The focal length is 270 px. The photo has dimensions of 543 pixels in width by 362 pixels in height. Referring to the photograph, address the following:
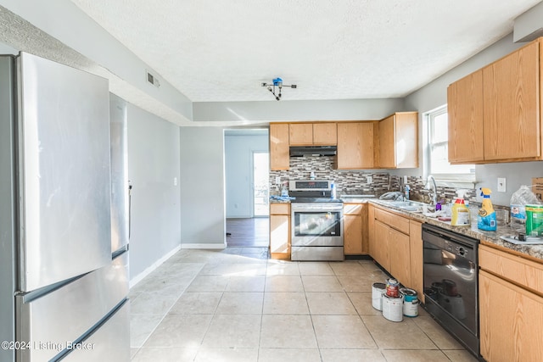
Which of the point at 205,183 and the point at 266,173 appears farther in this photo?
the point at 266,173

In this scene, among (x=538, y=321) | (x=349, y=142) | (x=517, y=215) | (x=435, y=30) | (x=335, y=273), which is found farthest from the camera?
(x=349, y=142)

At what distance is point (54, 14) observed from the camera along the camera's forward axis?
5.17 feet

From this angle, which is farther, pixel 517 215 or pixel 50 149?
pixel 517 215

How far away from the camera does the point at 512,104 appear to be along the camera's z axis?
5.61 feet

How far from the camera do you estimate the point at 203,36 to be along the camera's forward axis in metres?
2.15

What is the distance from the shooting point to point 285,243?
12.9 feet

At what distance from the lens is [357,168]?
4.14 metres

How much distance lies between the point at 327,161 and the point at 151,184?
2.71 metres

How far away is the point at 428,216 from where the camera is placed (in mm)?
2299

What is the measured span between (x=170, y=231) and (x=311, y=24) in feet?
11.4

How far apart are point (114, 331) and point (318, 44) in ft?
8.30

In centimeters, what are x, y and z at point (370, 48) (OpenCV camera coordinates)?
(89, -120, 240)

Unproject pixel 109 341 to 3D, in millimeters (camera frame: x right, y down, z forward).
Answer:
(-855, 844, 1396)

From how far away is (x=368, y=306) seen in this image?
251 centimetres

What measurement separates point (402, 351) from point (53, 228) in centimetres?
223

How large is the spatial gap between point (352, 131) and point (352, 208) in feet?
3.98

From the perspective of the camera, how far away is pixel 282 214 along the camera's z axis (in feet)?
13.0

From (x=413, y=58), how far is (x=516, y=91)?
115cm

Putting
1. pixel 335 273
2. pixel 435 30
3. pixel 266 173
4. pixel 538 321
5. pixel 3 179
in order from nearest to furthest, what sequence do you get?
pixel 3 179 < pixel 538 321 < pixel 435 30 < pixel 335 273 < pixel 266 173

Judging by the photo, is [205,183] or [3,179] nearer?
[3,179]

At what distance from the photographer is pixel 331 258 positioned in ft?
12.5

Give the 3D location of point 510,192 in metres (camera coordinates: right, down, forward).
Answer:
(1.96, 0.09, 2.17)
